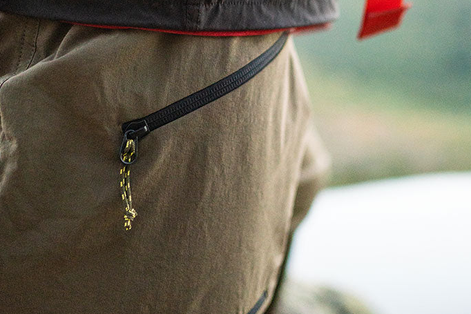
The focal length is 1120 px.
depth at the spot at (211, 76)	75.4 cm
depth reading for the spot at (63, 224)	73.3 cm
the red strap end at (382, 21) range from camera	91.2 cm
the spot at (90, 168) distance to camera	72.9 cm
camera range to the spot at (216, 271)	79.4 cm
